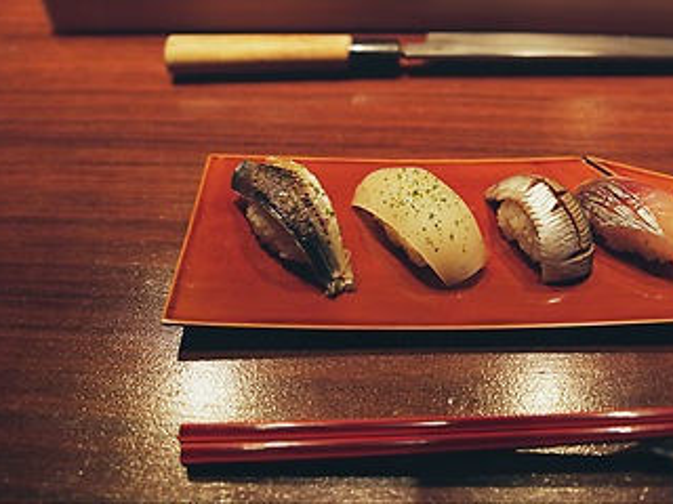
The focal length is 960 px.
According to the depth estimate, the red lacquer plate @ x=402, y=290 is 40.0 cm from the camera.
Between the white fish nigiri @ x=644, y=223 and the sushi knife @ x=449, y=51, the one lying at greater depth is the sushi knife.
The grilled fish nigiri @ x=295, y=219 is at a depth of 40.1 cm.
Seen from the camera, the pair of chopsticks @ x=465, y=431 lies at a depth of 35.6 cm.
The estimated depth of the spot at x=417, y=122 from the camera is 51.1 cm.
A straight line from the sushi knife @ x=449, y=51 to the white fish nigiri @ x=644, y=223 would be 18.2 cm long.
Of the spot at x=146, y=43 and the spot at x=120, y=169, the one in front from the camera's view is the spot at x=120, y=169.
